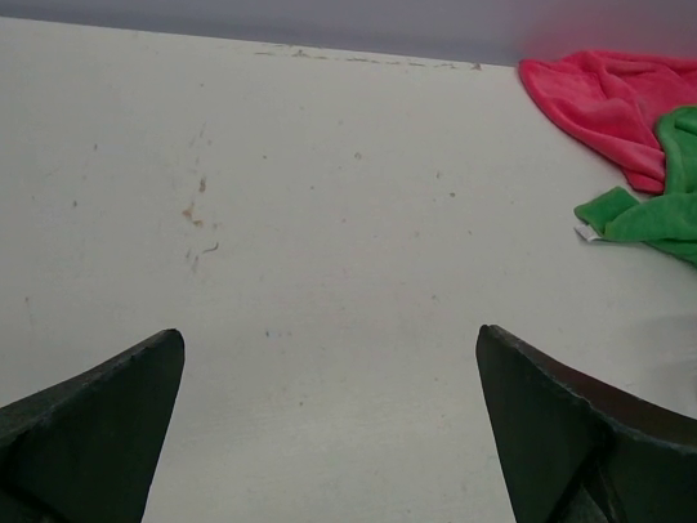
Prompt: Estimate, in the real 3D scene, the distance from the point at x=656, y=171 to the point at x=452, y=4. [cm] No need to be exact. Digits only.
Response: 32

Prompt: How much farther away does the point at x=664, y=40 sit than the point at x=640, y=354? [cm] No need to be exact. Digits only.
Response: 19

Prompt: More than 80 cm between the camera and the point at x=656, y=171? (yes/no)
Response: No

